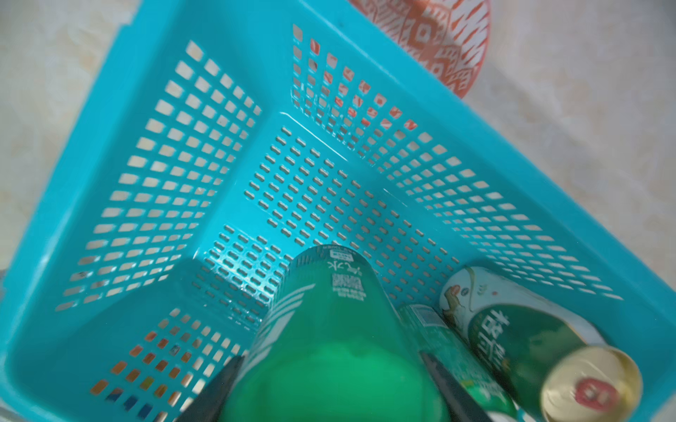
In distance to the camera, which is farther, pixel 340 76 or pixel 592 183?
pixel 592 183

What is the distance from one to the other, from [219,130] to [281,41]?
0.232 ft

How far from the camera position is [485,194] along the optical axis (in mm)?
147

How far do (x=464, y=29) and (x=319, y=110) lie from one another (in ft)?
0.362

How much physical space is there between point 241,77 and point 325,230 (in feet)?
0.428

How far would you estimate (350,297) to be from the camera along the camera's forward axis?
3.13 inches

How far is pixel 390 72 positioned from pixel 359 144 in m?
0.078

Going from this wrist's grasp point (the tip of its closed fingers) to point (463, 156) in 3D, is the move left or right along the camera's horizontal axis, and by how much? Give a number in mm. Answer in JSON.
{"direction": "right", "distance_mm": 70}

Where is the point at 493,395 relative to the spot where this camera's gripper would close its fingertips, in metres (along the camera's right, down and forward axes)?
(0.094, 0.045, 0.044)

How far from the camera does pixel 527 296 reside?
16.9 centimetres

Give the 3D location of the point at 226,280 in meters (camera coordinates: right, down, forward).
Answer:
(-0.103, 0.052, 0.228)

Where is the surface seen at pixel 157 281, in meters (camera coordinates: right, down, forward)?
(-0.149, 0.046, 0.199)

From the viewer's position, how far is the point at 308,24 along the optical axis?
0.373ft

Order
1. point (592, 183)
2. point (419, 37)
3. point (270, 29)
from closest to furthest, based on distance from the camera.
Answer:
1. point (270, 29)
2. point (419, 37)
3. point (592, 183)

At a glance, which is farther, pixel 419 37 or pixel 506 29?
pixel 506 29

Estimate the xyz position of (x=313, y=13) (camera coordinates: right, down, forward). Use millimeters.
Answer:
(-9, -89, 108)

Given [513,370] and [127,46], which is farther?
[513,370]

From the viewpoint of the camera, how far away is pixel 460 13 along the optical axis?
15.7 cm

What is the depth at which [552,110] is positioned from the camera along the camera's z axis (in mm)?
213

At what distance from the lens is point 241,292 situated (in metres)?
0.231

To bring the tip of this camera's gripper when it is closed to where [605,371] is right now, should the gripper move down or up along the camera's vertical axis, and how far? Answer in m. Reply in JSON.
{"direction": "down", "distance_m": 0.023}

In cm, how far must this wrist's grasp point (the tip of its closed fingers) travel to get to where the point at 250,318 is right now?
16.8

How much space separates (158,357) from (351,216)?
188 millimetres

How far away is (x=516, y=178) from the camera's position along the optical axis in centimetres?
12.2

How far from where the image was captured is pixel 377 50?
0.111 meters

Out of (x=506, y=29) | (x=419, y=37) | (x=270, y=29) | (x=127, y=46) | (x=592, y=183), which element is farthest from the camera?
(x=592, y=183)

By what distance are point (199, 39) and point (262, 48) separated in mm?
35
